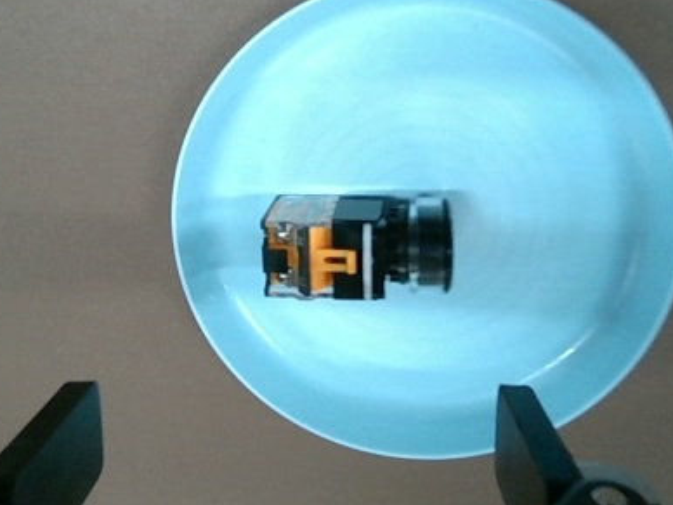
> How far do I need to slide sideways to line up with the blue plate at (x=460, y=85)?
a: 2 inches right
b: 2 inches left
a
> The blue plate: how far in front of the fingers, along the direction the hand points?
a: 2 inches
b: 1 inch
c: 7 inches
d: 3 inches
d
